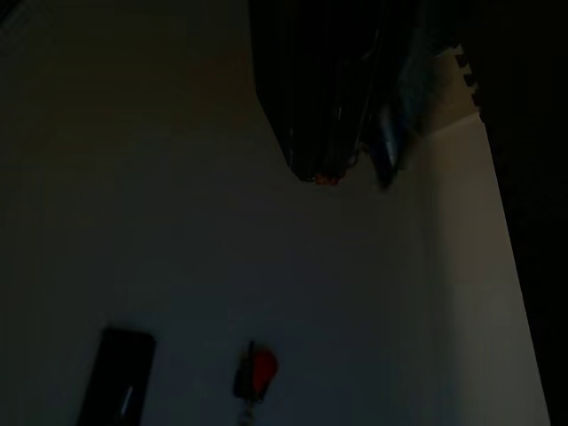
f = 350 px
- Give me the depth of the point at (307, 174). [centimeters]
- Approx. 9.4 cm
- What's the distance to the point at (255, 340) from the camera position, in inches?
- Approx. 17.0 in
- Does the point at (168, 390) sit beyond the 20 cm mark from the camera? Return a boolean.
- True
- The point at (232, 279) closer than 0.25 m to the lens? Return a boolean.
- False
